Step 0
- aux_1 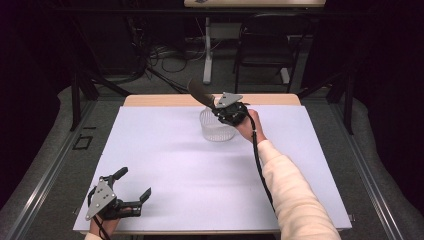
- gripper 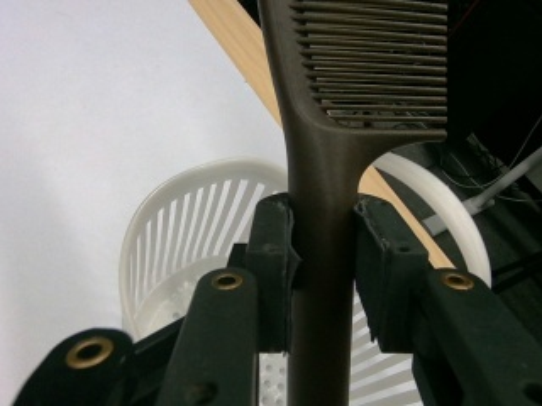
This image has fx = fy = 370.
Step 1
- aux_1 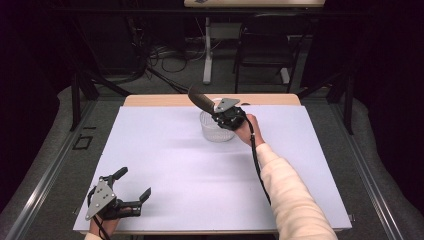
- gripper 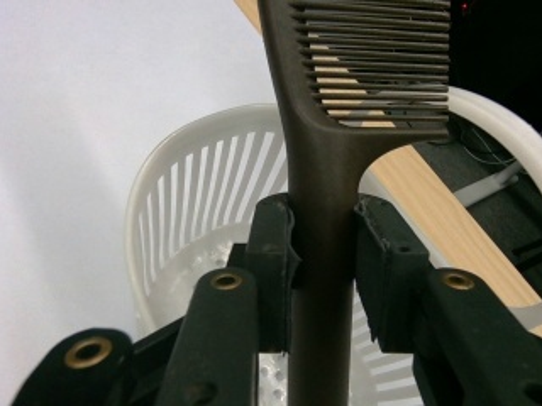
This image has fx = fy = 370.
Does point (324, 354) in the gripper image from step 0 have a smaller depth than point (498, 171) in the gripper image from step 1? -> yep
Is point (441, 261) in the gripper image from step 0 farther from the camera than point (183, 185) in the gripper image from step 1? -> yep
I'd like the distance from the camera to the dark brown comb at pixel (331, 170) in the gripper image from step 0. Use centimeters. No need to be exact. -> 8 cm
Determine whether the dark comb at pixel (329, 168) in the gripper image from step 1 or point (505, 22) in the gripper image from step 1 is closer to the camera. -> the dark comb at pixel (329, 168) in the gripper image from step 1
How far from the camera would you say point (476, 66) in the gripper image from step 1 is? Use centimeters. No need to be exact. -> 143 cm
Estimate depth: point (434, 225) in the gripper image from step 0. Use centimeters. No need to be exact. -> 134 cm
